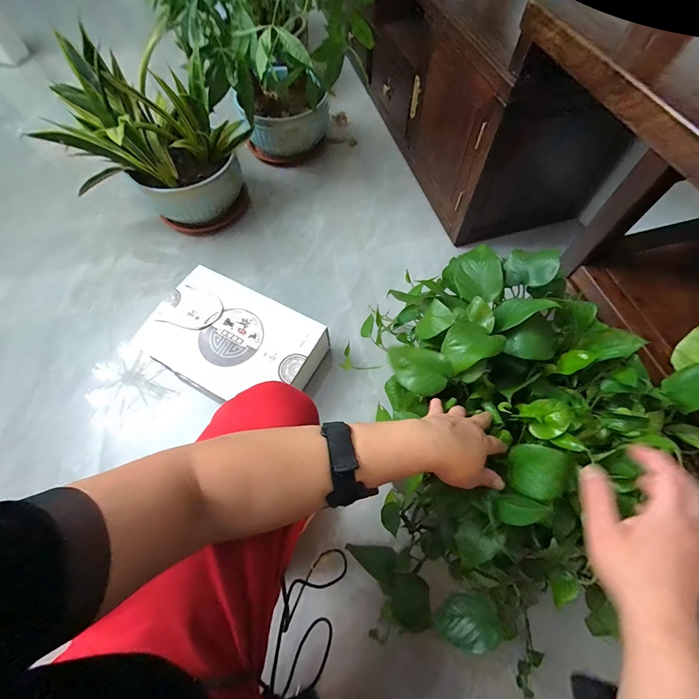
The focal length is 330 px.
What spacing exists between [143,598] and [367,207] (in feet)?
3.56

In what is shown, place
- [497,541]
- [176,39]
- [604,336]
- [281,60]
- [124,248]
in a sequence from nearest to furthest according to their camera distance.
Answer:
[497,541] → [604,336] → [176,39] → [281,60] → [124,248]

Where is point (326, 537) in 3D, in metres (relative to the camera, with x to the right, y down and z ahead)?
(-0.049, 0.397, 0.688)

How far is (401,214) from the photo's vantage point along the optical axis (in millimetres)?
1086

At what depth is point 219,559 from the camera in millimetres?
327

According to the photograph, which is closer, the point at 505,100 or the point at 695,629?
the point at 695,629

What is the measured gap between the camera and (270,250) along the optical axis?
1032 millimetres

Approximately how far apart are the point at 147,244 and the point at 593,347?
4.397 feet

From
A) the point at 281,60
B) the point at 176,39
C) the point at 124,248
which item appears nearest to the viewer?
the point at 176,39

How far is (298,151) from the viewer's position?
114.0 centimetres

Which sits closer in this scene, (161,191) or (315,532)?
(315,532)

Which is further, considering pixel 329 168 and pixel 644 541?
pixel 329 168

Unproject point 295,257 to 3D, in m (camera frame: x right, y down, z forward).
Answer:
(-0.165, -0.282, 0.999)

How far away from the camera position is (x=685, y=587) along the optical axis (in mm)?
240

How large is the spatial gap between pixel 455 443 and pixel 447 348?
14.8 centimetres

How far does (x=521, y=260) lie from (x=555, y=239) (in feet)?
1.93

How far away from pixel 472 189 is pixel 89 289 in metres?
1.13

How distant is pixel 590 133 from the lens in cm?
74.4

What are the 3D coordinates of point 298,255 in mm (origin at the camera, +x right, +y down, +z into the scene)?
(-156, -290, 1001)

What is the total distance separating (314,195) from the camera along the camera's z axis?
112.4 centimetres

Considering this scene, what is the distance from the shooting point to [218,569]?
1.070 feet

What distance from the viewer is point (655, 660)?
0.740ft

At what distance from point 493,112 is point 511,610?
2.922 ft
